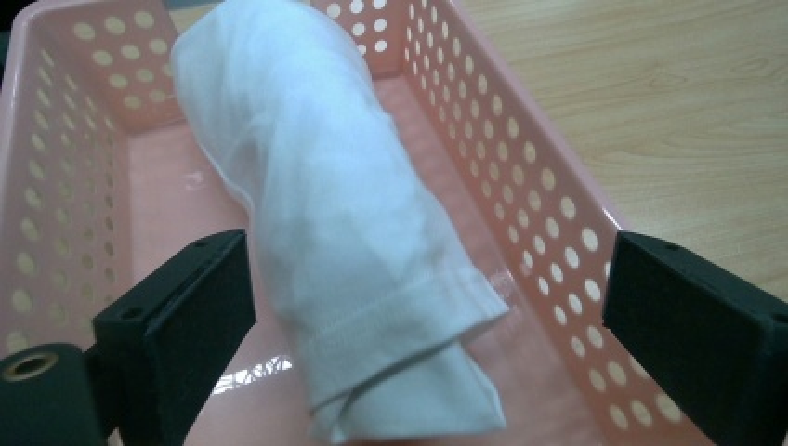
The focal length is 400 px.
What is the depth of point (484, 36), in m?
0.190
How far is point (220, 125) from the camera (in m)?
0.197
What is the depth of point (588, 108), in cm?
28.5
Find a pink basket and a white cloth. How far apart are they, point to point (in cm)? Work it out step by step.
Pink basket: at (519, 175), depth ≈ 18.7 cm
White cloth: at (344, 231), depth ≈ 13.4 cm
Gap across the image ≈ 7.8 cm
Depth gap = 18.7 - 13.4 = 5.3 cm
Straight-line distance = sqrt(gap across the image^2 + depth gap^2) = sqrt(7.8^2 + 5.3^2) = 9.4 cm
